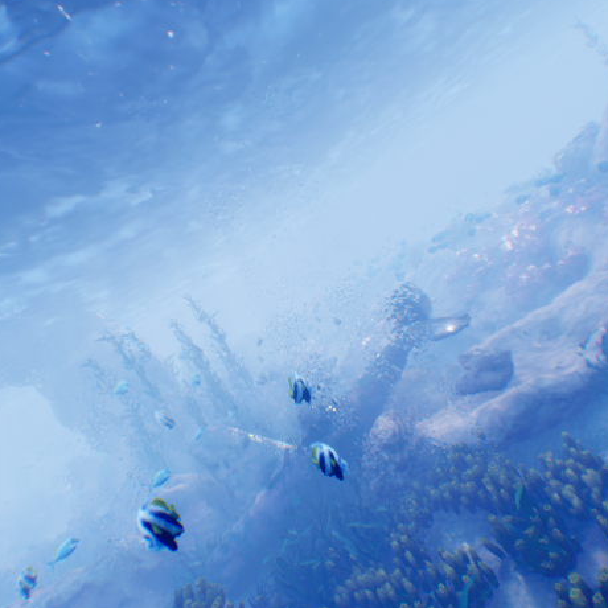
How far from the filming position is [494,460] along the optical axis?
28.2 ft

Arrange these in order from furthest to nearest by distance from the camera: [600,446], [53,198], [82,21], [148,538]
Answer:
[53,198]
[82,21]
[600,446]
[148,538]

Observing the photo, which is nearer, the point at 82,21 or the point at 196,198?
the point at 82,21

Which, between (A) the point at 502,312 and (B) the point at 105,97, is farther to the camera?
(A) the point at 502,312

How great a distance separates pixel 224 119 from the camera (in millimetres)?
16848

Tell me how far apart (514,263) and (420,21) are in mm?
12508

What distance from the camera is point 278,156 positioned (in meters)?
25.9

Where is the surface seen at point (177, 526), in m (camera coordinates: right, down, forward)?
(-1.13, 1.96, 3.79)

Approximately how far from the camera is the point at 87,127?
474 inches

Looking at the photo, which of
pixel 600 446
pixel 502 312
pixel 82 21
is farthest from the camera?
pixel 502 312

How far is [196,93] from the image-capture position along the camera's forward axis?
1384 cm

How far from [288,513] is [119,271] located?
2244cm

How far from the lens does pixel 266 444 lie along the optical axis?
600 inches

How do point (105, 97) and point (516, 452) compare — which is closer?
point (516, 452)

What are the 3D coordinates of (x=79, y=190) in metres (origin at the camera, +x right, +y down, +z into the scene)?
(-8.33, -4.21, 15.16)

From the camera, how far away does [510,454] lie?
929cm

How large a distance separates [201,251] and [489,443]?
33236mm

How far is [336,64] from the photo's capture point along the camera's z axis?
1847 cm

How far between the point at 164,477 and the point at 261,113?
15.1 m

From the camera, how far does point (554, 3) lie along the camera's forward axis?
32088mm

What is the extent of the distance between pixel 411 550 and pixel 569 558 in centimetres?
249

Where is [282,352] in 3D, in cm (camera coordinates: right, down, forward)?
(-194, 401, 3593)

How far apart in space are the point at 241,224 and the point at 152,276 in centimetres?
910
